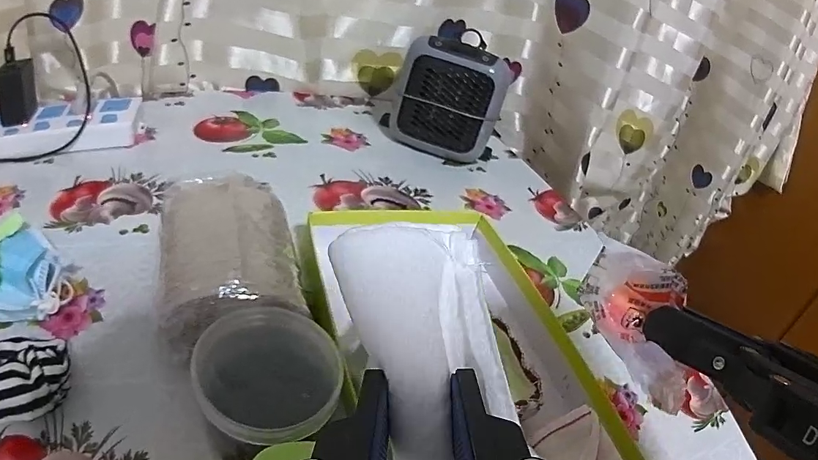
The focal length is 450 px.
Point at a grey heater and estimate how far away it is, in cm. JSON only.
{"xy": [450, 99], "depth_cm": 47.1}
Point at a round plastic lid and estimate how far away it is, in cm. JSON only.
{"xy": [266, 374], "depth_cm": 18.9}
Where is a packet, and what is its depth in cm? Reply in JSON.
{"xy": [636, 297], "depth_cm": 17.6}
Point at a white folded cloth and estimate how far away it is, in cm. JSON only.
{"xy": [409, 297], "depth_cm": 12.7}
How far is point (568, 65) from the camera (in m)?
0.574
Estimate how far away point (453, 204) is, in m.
0.448
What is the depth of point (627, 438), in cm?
24.0
